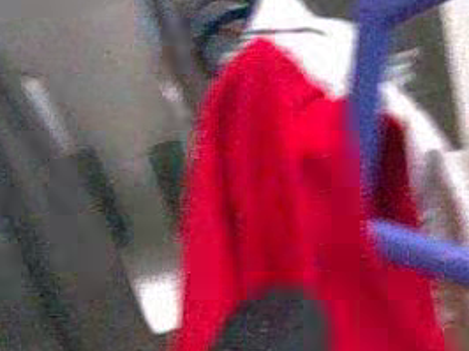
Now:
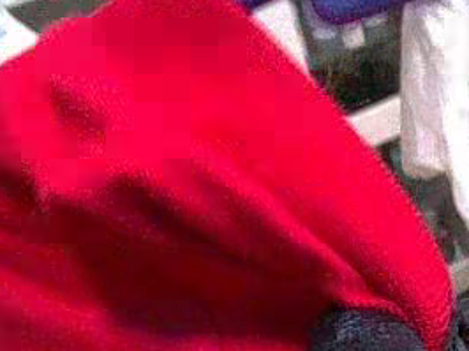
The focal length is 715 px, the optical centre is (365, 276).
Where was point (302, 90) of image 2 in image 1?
moved
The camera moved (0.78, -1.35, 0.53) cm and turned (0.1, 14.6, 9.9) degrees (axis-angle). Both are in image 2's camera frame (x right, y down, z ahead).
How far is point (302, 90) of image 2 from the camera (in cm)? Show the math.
In image 1: it moved, so can't triangulate
Estimated depth ≈ 9.5 cm
